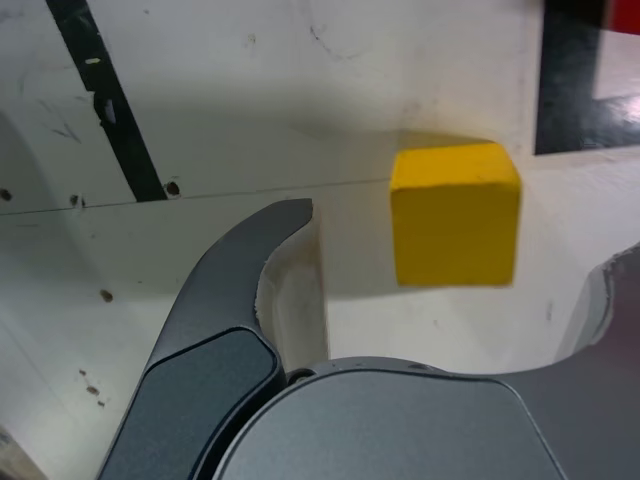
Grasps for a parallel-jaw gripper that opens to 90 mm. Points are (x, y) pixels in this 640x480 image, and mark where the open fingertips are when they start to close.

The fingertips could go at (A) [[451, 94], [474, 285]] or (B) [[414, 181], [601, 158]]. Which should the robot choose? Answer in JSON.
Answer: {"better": "A", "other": "finger_hits_object"}

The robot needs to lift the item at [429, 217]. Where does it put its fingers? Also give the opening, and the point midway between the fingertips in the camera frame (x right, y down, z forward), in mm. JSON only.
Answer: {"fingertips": [[369, 205], [538, 198]], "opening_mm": 60, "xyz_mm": [49, -15, 146]}

